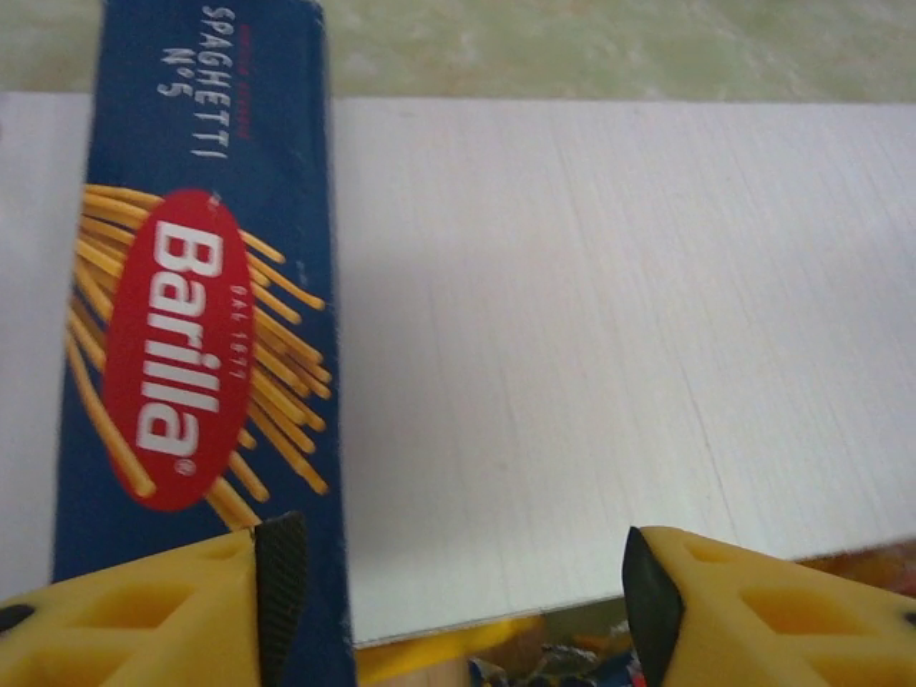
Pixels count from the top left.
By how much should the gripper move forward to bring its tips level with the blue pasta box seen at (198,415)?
0.037 m.
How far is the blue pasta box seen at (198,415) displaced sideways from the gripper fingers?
0.063 m left.
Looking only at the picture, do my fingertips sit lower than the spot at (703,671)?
No.
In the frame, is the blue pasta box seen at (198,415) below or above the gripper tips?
Above.
